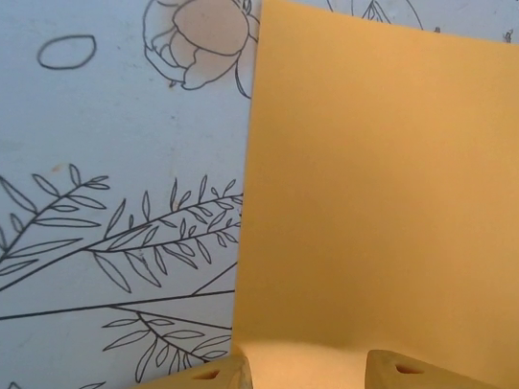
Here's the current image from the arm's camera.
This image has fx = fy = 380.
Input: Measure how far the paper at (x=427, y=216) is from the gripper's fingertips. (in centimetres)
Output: 5.6 centimetres
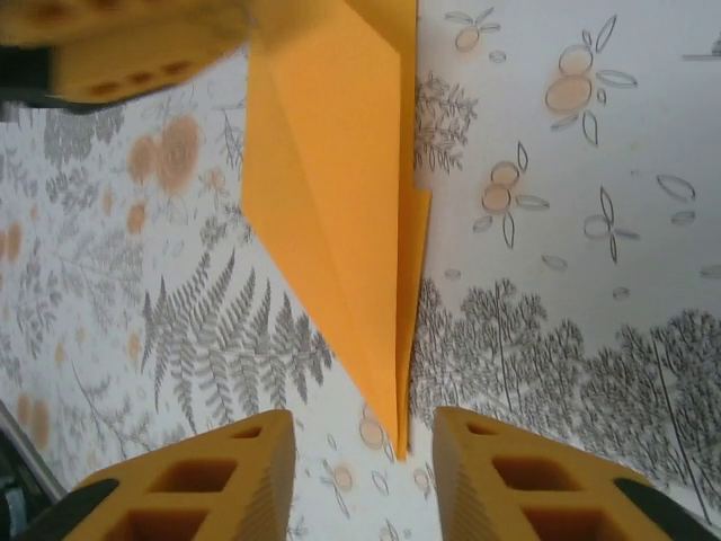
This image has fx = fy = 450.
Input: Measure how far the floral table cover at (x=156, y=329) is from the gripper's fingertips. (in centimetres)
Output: 20.9 centimetres
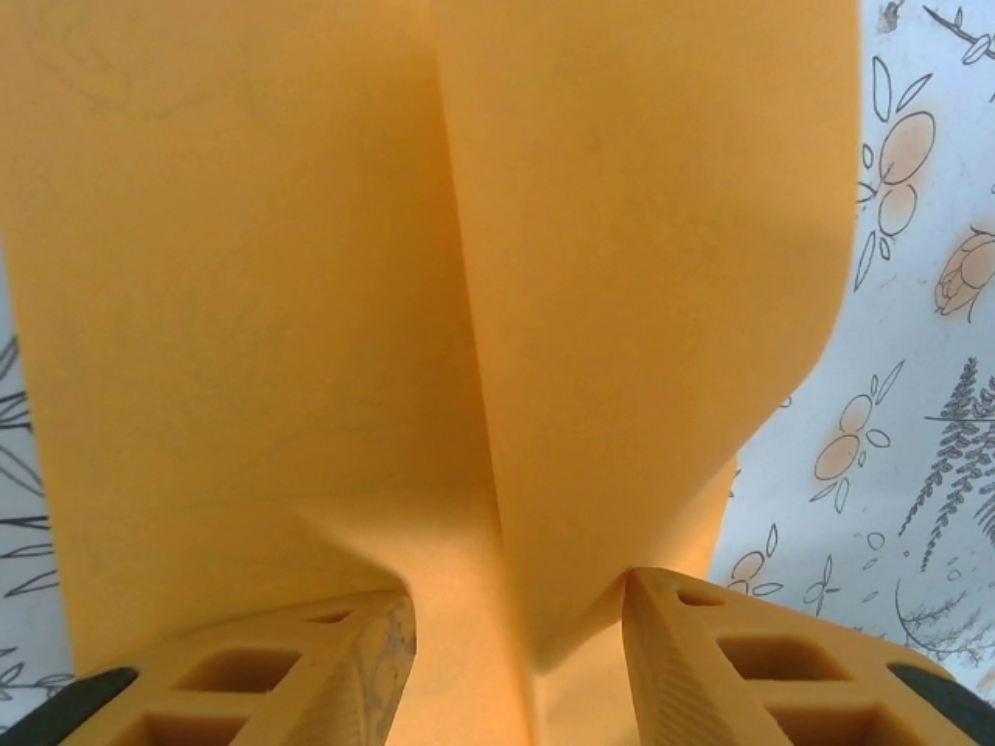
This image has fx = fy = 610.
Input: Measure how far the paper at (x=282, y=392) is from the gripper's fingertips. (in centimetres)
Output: 4.8 centimetres
